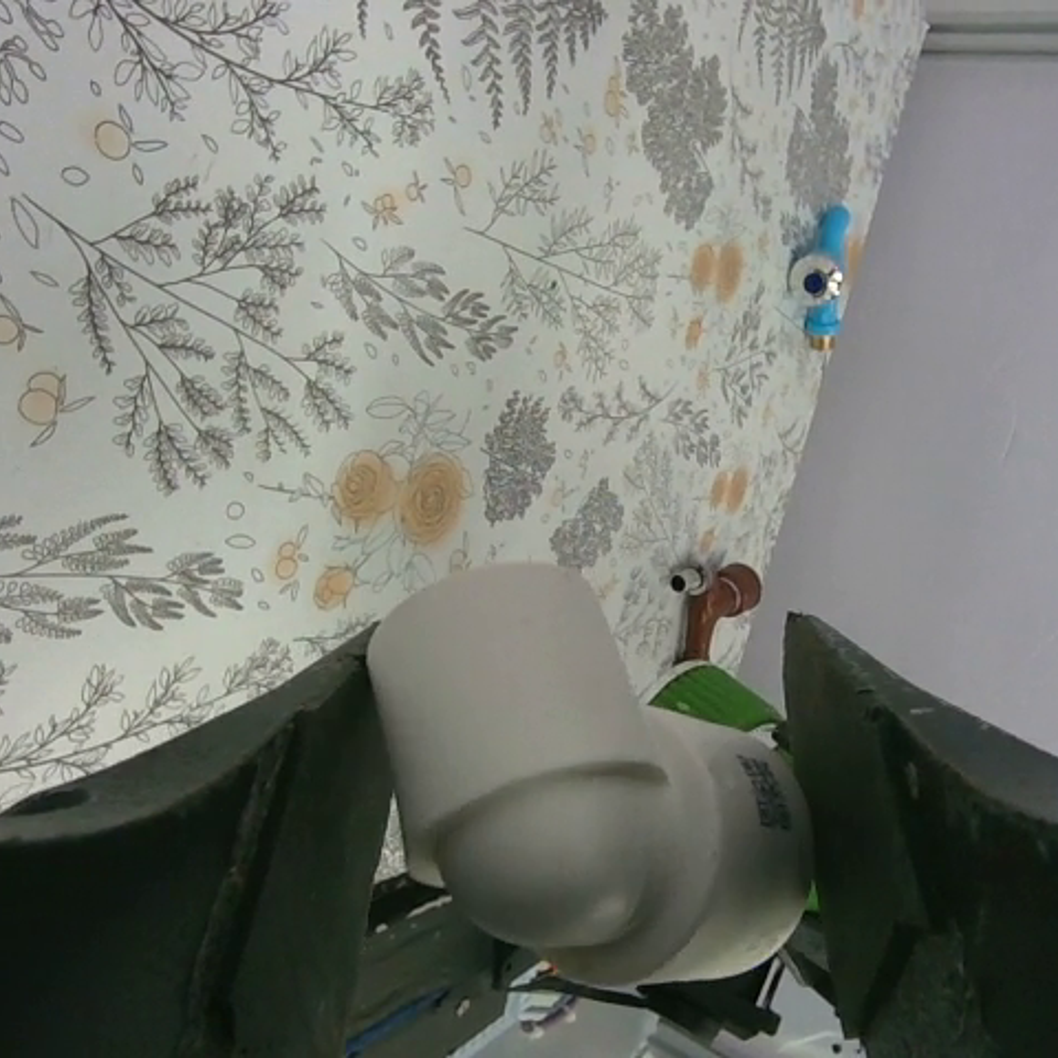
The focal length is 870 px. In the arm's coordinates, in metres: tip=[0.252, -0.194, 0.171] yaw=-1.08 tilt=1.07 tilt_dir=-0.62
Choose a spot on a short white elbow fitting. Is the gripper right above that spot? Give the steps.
Short white elbow fitting: at (616, 836)
Where the gripper would land: (62, 462)
Error right in the picture ≈ -0.044 m, ignoring height (the point only appears right of the landing spot because of the viewpoint)
Error up in the picture ≈ 0.010 m, ignoring height (the point only appears below the landing spot because of the viewpoint)
Picture right, in the arm's axes = (cos(yaw), sin(yaw)) = (cos(-1.08), sin(-1.08)) = (0.471, -0.882)
Picture up, in the arm's axes = (-sin(yaw), cos(yaw)) = (0.882, 0.471)
Move = error right · picture right + error up · picture up = -0.044 · (0.471, -0.882) + 0.010 · (0.882, 0.471) = (-0.012, 0.044) m
Goal = tip + move = (0.252, -0.194) + (-0.012, 0.044) = (0.240, -0.150) m
Distance to move = √((-0.012)² + 0.044²) = 0.046 m
Lined up (within 0.02 m)? 0.046 ≥ 0.02, so no
